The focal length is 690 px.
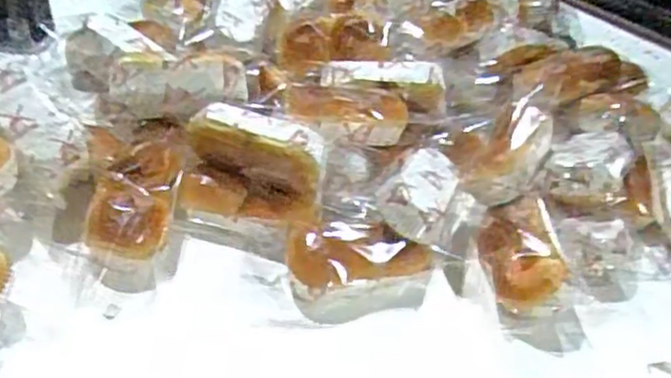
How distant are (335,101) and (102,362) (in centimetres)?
33.5

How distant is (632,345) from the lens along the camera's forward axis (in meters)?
0.63

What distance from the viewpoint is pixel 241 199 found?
2.231 ft

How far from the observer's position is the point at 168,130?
698mm

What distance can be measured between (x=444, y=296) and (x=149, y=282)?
0.899ft

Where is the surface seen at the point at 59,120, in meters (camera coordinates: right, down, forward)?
(-0.262, -0.065, 0.656)

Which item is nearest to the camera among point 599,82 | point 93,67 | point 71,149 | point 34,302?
point 34,302

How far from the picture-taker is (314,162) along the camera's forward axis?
646mm

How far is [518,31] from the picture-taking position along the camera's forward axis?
0.87 meters

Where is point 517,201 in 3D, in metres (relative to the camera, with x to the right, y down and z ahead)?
(0.187, 0.013, 0.712)

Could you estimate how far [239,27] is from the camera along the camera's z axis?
810mm

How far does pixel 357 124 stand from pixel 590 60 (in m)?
0.35

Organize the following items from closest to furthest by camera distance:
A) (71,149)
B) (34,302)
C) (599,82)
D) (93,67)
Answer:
(34,302) → (71,149) → (93,67) → (599,82)

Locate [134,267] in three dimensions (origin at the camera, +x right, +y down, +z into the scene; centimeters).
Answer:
(-17.9, 7.0, 61.7)

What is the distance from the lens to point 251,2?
0.84 meters

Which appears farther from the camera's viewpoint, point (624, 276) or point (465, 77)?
point (465, 77)

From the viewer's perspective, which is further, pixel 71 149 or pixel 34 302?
pixel 71 149

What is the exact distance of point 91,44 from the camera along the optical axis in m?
0.74

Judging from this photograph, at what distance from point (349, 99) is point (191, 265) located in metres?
0.24

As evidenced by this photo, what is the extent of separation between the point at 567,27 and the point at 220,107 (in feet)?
1.97

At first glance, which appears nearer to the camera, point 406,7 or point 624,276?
point 624,276

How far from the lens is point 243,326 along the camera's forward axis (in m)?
0.61

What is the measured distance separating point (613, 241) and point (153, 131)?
46.6cm
